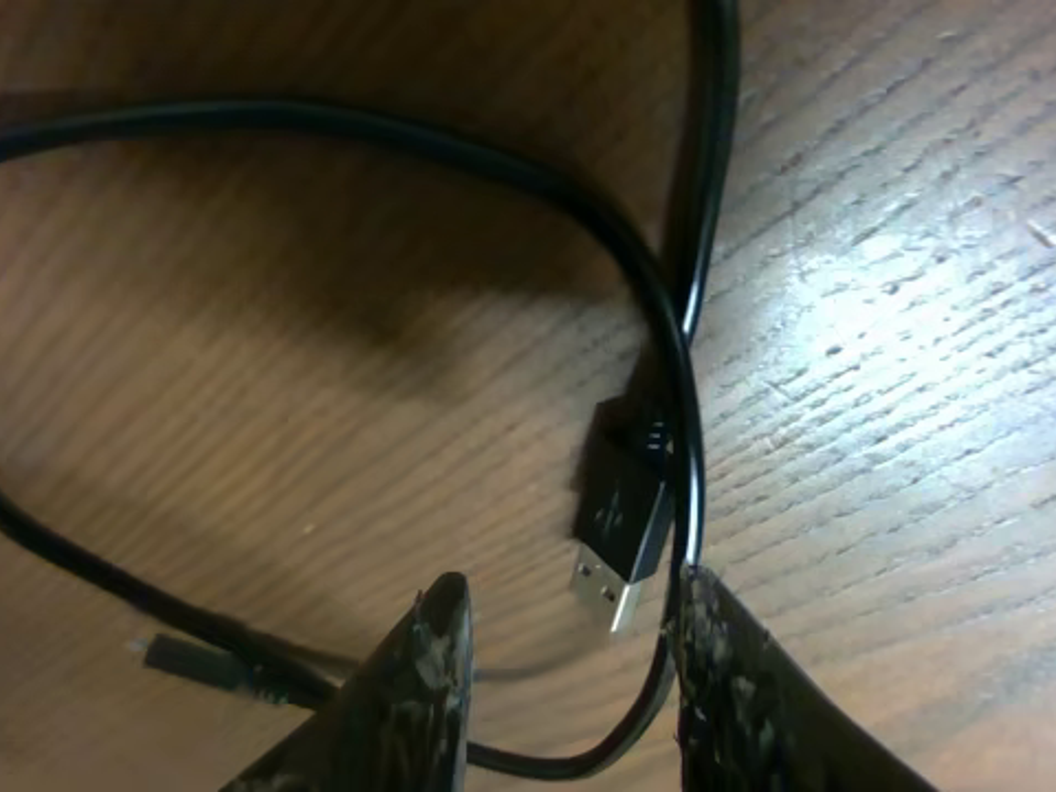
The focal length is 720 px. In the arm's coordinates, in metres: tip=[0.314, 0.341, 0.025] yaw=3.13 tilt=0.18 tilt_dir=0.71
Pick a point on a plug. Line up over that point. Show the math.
Plug: at (625, 513)
Where the gripper would land: (584, 524)
Offset right in the picture ≈ 0.007 m
Offset up in the picture ≈ 0.005 m
Picture right, in the arm's axes = (cos(yaw), sin(yaw)) = (cos(3.13), sin(3.13)) = (-1.000, 0.012)
Picture up, in the arm's axes = (-sin(yaw), cos(yaw)) = (-0.012, -1.000)
Move = offset right · picture right + offset up · picture up = 0.007 · (-1.000, 0.012) + 0.005 · (-0.012, -1.000) = (-0.007, -0.005) m
Goal = tip + move = (0.314, 0.341) + (-0.007, -0.005) = (0.307, 0.336) m
Distance to move = √((-0.007)² + (-0.005)²) = 0.009 m
Lined up before the move (within 0.02 m)? 0.009 < 0.02, so yes
